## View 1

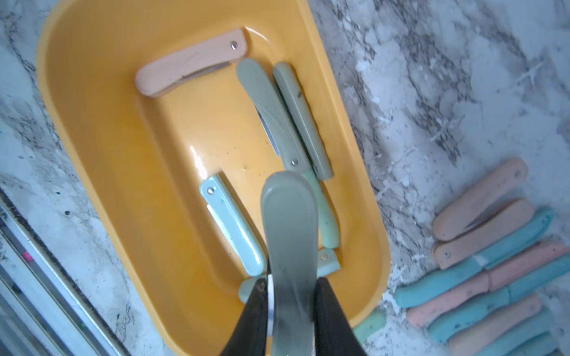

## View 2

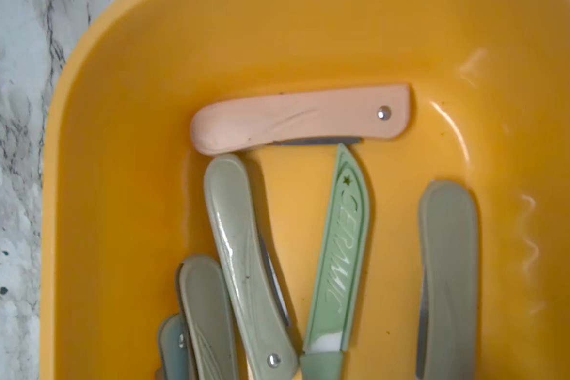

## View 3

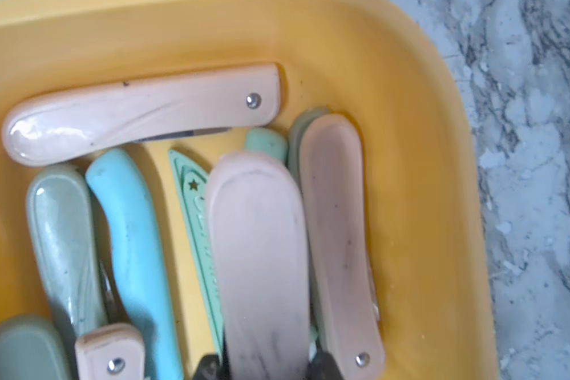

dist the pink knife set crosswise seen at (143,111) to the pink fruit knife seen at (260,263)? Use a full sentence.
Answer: The straight-line distance between the pink knife set crosswise seen at (143,111) and the pink fruit knife seen at (260,263) is 77 millimeters.
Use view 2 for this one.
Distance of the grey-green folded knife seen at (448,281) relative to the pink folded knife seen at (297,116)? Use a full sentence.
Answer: From the pink folded knife seen at (297,116) to the grey-green folded knife seen at (448,281) it is 88 millimeters.
